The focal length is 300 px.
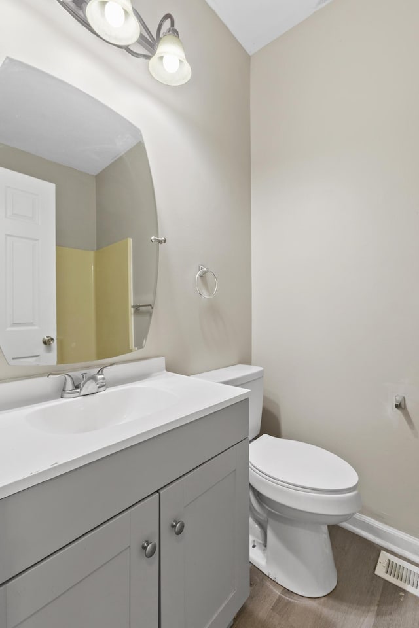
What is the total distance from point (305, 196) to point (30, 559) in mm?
1775

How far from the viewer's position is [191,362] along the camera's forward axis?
1.44 meters

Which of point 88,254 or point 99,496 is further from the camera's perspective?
point 88,254

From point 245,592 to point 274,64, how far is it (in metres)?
2.59

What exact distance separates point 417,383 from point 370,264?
1.90 ft

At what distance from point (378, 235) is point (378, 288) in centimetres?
25

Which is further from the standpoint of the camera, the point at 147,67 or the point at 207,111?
the point at 207,111

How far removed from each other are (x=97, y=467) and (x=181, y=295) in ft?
2.99

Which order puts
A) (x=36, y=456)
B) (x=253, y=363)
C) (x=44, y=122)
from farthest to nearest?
1. (x=253, y=363)
2. (x=44, y=122)
3. (x=36, y=456)

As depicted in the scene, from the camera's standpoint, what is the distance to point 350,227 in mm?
1491

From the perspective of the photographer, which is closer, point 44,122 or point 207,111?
point 44,122

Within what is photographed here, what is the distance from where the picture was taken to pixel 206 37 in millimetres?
1559

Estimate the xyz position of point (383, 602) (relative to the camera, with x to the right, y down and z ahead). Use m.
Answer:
(0.65, 1.08, 1.10)

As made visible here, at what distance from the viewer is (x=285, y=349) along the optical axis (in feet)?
5.68

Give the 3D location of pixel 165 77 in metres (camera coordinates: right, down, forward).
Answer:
(-0.18, -0.97, 1.21)

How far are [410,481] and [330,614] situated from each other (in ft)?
2.07

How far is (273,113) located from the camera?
178 centimetres

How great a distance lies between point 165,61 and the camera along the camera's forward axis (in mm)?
1180

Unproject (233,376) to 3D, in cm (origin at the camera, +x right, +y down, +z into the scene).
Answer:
(11, 30, 141)

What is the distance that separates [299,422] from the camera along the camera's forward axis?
1.67 metres

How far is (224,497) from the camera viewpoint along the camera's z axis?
92 cm

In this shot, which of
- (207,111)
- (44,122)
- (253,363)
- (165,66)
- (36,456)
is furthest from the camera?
(253,363)

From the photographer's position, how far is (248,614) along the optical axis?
3.50 feet
